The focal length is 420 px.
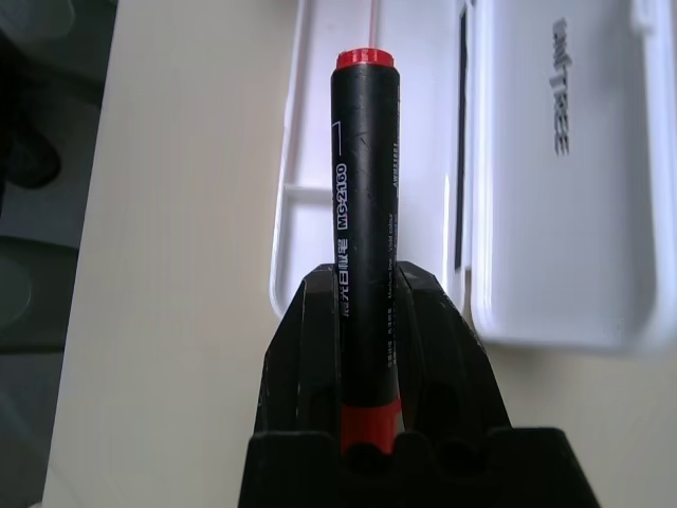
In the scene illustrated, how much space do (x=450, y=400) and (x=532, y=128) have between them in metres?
0.137

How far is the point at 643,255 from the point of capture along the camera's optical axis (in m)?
0.112

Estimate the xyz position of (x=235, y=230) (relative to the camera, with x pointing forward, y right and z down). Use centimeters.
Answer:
(19.6, -4.6, -1.1)

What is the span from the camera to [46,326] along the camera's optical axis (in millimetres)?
325

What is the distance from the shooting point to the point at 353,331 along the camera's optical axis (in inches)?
4.27

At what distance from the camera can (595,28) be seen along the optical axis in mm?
143

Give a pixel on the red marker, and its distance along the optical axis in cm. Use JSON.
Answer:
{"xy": [365, 213], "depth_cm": 10.6}

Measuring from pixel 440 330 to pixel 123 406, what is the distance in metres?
0.154

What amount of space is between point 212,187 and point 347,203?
0.112m

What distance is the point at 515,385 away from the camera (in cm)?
19.4

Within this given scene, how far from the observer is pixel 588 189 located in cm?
13.6

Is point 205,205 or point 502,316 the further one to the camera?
point 205,205

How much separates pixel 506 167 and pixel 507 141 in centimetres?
1.3

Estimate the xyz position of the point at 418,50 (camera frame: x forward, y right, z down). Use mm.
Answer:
(215, 45, -106)

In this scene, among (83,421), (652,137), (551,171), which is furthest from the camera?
(83,421)

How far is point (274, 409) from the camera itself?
0.074 metres

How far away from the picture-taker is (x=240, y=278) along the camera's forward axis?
19.3 cm

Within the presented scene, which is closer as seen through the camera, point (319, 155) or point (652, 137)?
point (652, 137)
